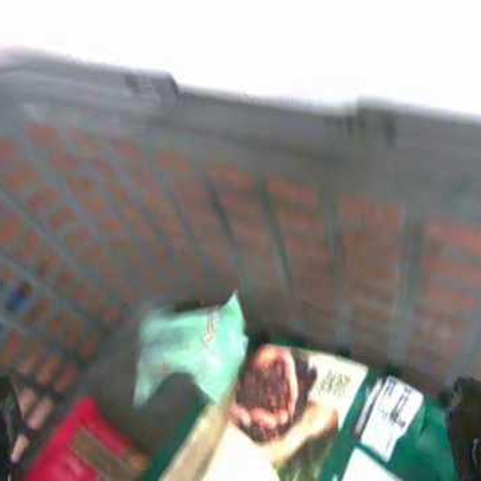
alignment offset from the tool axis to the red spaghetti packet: Left: 120 mm / down: 232 mm.
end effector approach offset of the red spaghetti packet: 174 mm.
